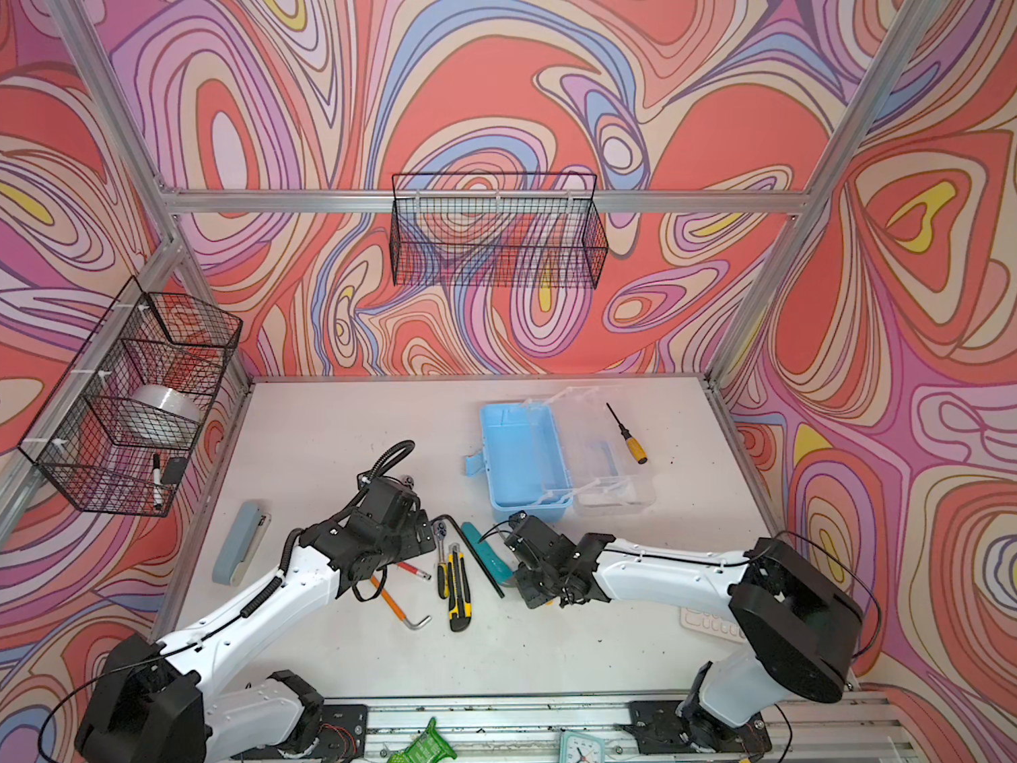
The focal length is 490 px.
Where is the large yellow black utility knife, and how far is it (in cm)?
(460, 611), 85.4 cm
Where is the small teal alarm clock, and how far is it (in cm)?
(582, 755), 71.1 cm
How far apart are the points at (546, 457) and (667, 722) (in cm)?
51.3
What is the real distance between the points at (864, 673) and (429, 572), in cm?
75.6
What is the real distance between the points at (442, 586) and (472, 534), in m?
0.12
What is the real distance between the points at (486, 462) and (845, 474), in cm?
62.9
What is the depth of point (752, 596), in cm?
45.9
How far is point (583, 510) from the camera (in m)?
1.00
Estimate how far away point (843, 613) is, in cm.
47.1
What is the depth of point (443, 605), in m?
0.87
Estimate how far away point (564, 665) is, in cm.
81.8
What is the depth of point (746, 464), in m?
1.14
